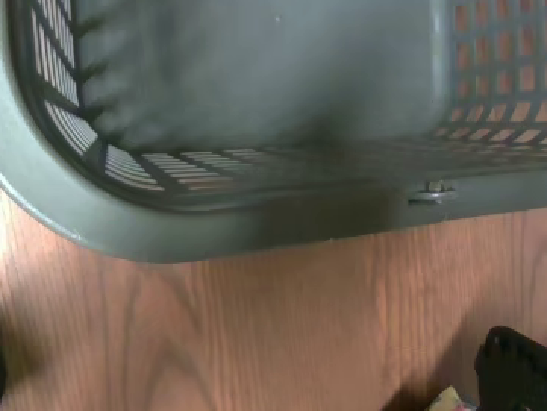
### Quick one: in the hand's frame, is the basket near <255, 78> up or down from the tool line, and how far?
3.6 cm down.

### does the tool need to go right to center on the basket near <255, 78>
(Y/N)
Y.

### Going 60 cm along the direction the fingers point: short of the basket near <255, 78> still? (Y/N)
N.

